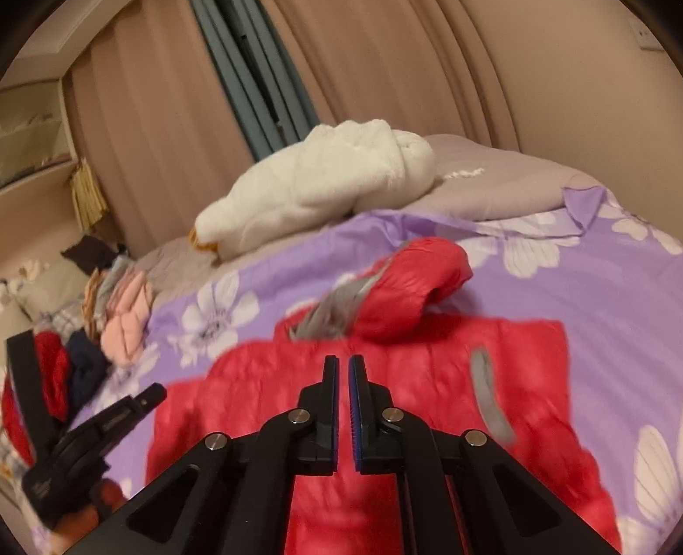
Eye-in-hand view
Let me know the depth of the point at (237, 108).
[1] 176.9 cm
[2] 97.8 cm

2

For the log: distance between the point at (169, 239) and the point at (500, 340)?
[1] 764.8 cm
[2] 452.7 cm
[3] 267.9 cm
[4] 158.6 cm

4

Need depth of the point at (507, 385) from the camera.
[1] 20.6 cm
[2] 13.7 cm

2

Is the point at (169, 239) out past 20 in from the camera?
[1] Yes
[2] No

1

